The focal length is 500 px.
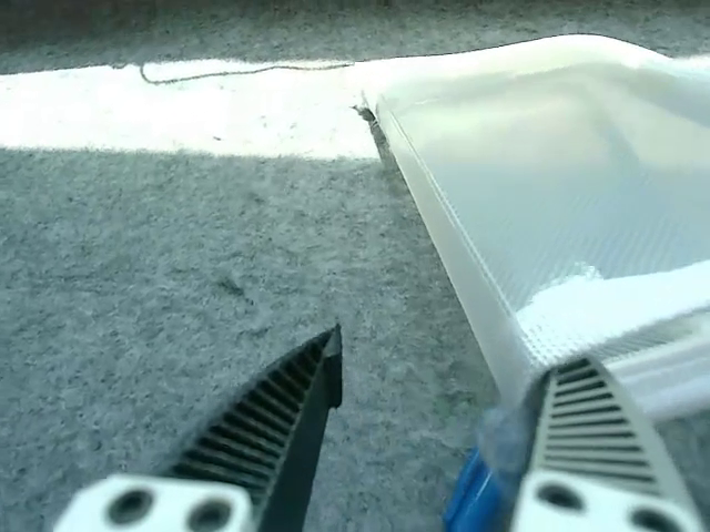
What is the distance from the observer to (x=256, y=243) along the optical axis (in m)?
0.234

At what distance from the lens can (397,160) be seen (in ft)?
0.833

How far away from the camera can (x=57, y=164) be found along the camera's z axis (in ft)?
0.893

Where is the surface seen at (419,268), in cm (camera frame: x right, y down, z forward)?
(2.9, 0.1, 22.1)

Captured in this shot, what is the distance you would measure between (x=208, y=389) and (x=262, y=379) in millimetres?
96

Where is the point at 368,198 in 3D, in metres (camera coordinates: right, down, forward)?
(0.007, -0.033, 0.245)

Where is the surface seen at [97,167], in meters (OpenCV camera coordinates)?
(-0.138, -0.052, 0.269)

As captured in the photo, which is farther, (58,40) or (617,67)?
(58,40)

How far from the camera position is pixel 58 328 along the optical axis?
0.215 meters

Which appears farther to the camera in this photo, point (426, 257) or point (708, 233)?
point (426, 257)

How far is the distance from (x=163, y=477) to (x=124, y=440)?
123 mm

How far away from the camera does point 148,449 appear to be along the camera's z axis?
18.5 centimetres

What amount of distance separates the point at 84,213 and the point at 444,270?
17.9 cm

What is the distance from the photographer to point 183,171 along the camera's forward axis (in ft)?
0.865

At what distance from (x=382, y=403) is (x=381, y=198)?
0.102 m

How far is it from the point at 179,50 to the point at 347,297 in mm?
218

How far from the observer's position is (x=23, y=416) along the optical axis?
194mm

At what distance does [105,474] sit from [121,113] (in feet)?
0.670

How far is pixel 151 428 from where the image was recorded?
0.619 ft

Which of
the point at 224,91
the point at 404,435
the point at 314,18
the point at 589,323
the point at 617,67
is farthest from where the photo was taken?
the point at 314,18

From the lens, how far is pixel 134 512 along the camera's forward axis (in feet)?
0.245

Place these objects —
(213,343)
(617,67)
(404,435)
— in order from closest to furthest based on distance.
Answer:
(404,435)
(213,343)
(617,67)

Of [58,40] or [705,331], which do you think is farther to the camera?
[58,40]
